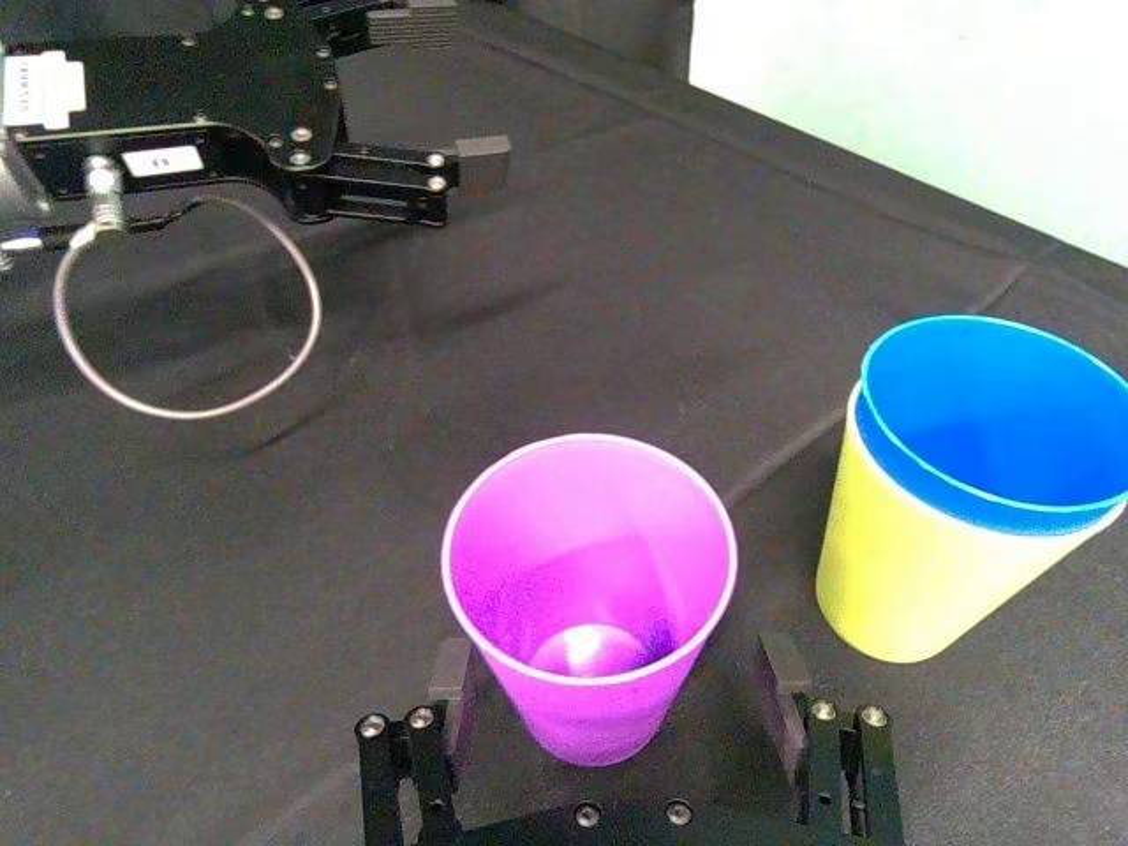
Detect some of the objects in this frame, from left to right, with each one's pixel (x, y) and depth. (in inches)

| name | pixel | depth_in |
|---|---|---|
| purple plastic cup | [591, 573] | 8.0 |
| yellow plastic cup | [977, 453] | 7.9 |
| blue plastic cup | [1009, 427] | 7.5 |

